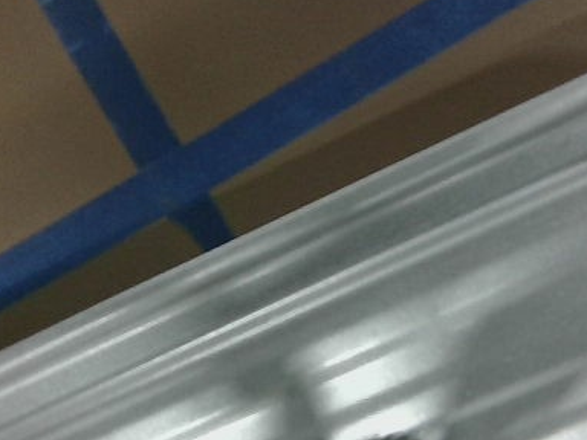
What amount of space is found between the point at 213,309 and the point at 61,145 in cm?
4.4

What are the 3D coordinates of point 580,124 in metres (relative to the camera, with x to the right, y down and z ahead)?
(0.055, -0.018, 0.134)

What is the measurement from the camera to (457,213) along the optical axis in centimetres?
13.8

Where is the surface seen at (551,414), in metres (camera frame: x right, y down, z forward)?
(0.054, 0.041, 0.144)

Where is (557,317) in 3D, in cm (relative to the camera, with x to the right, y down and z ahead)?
(5.3, 2.0, 14.1)

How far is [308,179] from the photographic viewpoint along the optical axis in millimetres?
141

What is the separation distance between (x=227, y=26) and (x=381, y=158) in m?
0.038

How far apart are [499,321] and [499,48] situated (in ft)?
0.176

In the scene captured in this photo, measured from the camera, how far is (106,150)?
144 millimetres

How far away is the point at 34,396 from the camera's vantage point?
0.148m

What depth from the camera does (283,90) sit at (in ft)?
0.458

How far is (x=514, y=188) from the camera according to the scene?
13.7 centimetres

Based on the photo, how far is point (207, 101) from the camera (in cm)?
14.1

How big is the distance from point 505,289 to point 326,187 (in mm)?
41

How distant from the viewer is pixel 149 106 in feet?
0.465

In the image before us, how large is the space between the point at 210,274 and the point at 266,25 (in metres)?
0.049

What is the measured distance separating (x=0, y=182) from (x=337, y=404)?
81 mm

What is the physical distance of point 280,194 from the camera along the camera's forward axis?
0.467 ft
